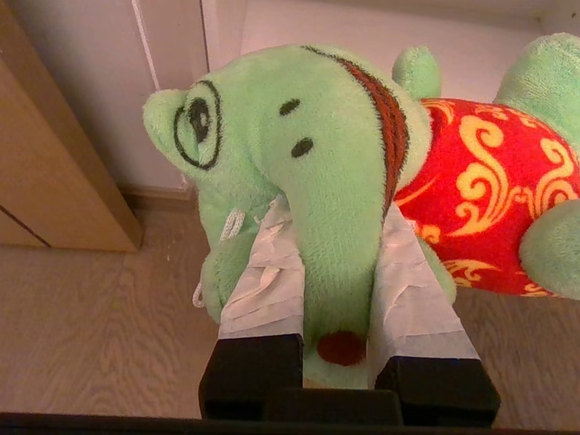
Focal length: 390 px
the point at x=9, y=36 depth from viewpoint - 31.8 centimeters
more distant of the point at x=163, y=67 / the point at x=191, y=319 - the point at x=191, y=319
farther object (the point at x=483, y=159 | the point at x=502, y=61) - the point at x=502, y=61
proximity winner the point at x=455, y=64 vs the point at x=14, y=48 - the point at x=14, y=48
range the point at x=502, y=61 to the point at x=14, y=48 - 97.2 centimeters
